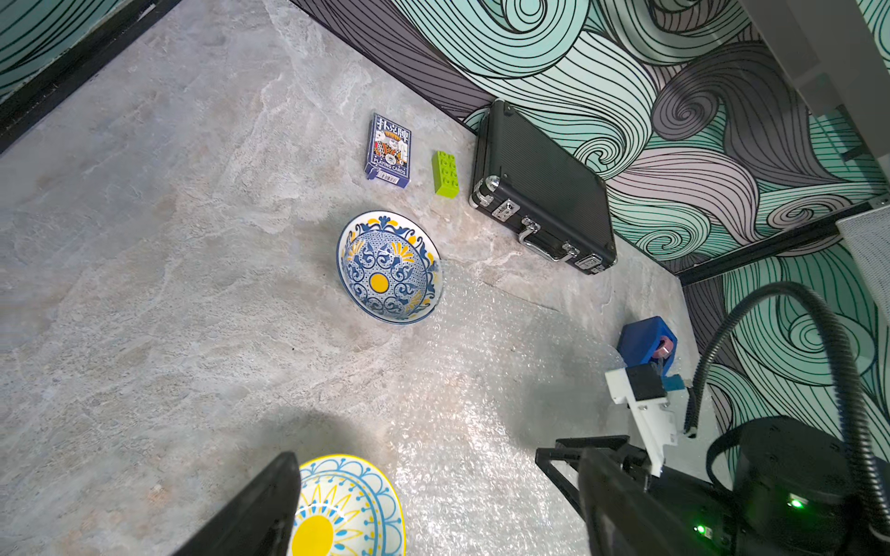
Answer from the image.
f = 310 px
Which edge of the photo, left or right, is the blue holder at (641, 334) farther from? -> Left.
Does a leftward nudge carry the blue holder at (641, 334) toward the centre or away from the centre of the image? -> Toward the centre.
